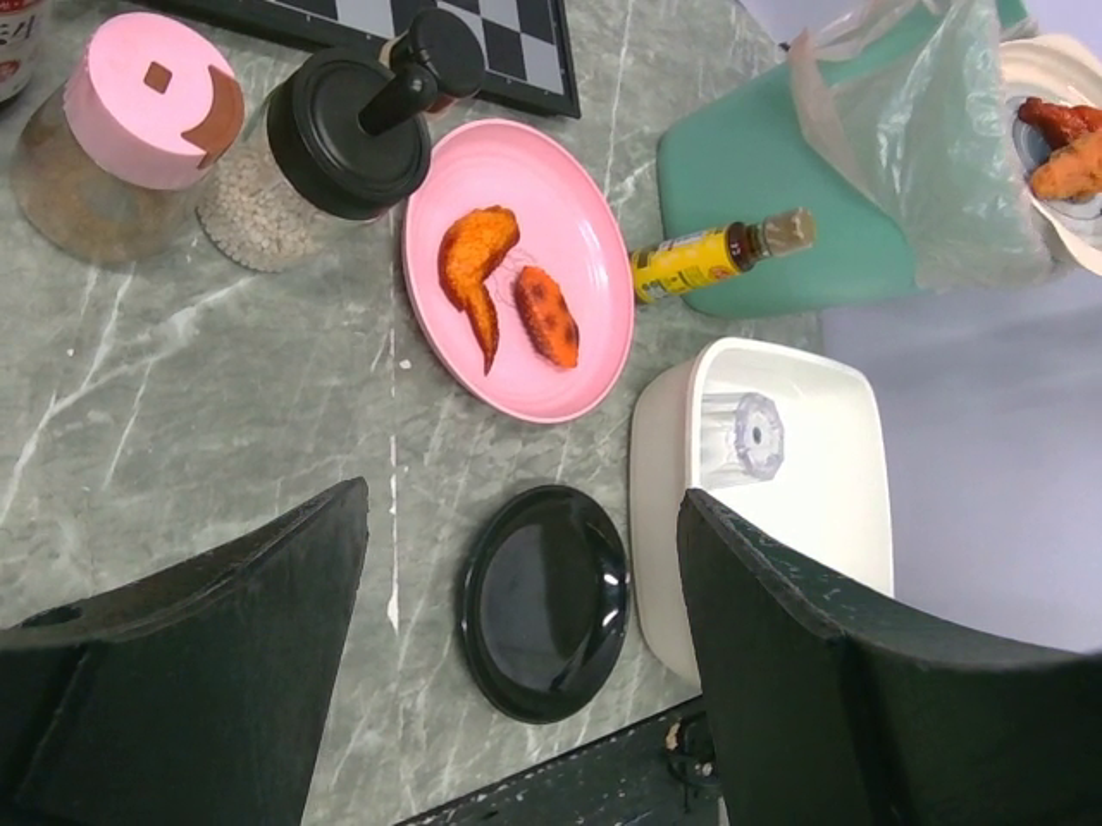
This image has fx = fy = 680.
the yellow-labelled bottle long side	13.6 cm
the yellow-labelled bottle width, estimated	3.7 cm
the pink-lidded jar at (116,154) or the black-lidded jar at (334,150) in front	The pink-lidded jar
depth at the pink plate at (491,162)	44.5 cm
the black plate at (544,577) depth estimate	44.6 cm
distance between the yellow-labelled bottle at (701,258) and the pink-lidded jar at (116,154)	36.9 cm
